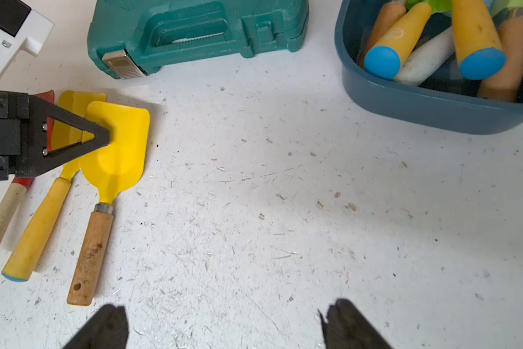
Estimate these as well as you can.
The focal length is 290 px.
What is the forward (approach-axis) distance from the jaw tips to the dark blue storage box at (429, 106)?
Approx. 14.5 centimeters.
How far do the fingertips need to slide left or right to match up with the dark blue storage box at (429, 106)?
Right: 15.1 centimeters.
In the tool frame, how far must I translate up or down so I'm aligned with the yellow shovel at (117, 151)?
Down: 5.2 centimeters.
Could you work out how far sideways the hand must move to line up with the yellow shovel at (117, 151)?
Left: 11.2 centimeters.
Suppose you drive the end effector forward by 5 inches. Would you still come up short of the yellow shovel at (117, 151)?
Yes.
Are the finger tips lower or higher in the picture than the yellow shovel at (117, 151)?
Lower.
